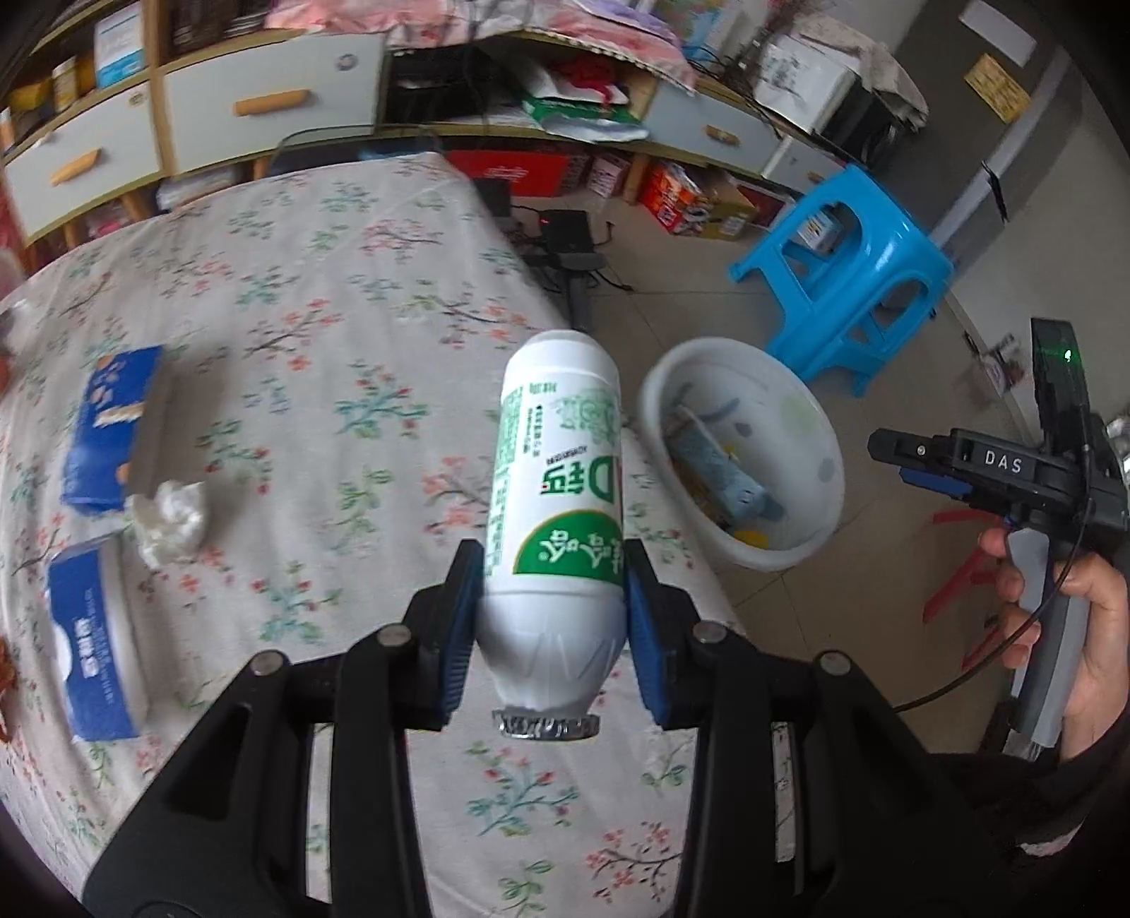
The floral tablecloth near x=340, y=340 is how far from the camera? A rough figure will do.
approx. 9 in

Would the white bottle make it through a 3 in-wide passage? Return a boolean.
true

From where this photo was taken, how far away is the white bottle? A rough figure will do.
approx. 4 in

